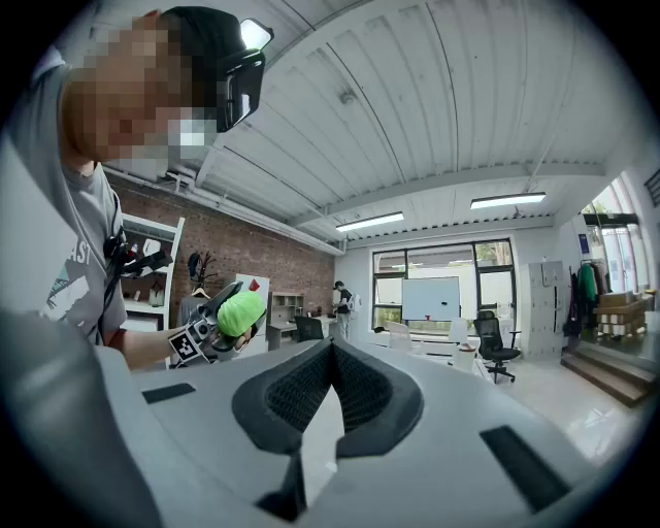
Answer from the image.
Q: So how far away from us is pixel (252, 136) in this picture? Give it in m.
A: 1.255 m
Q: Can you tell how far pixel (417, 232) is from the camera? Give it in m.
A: 3.218 m
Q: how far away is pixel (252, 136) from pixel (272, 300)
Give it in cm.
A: 243.7 cm
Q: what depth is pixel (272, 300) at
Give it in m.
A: 2.642 m
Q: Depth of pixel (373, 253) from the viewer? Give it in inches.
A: 161.6 in
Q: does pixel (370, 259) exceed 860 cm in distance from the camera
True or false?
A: false
